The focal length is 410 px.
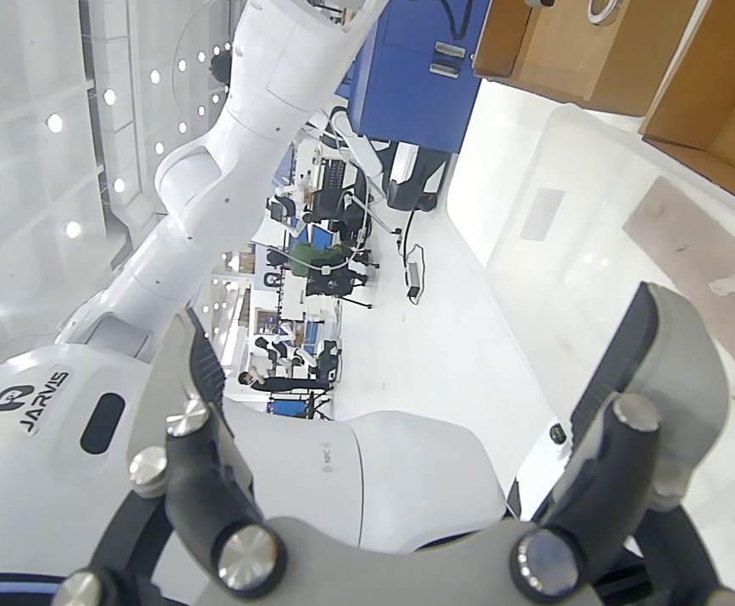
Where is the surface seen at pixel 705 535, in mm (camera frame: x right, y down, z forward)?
(250, 172, 279)

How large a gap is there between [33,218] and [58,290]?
0.915 meters

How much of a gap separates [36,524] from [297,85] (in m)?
0.431

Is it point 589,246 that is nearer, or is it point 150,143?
point 589,246

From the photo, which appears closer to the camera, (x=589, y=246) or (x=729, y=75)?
(x=729, y=75)

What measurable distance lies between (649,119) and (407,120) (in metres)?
1.226

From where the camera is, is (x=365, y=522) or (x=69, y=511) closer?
(x=69, y=511)

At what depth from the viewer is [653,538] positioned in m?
0.074

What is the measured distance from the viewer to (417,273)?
265.9 centimetres

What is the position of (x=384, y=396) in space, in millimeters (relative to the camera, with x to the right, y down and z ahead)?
(166, 679, 3018)

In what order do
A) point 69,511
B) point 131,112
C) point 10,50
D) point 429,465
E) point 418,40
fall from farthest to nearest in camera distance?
point 131,112 → point 10,50 → point 418,40 → point 429,465 → point 69,511

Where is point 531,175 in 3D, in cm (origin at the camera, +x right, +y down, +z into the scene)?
(16.1, -12.2, 37.4)

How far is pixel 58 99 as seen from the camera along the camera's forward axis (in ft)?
14.620

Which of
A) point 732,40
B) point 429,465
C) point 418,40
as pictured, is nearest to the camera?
point 732,40

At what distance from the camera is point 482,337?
183.6 cm

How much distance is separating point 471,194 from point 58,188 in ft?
18.429

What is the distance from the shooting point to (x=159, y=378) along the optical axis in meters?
0.097

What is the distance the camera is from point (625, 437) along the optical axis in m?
0.071

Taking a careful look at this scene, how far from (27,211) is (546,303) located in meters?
5.544

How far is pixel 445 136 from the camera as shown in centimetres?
143.3

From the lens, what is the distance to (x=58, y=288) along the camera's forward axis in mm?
4907

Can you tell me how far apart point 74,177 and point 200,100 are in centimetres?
298.4

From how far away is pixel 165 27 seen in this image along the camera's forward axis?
591.6 cm
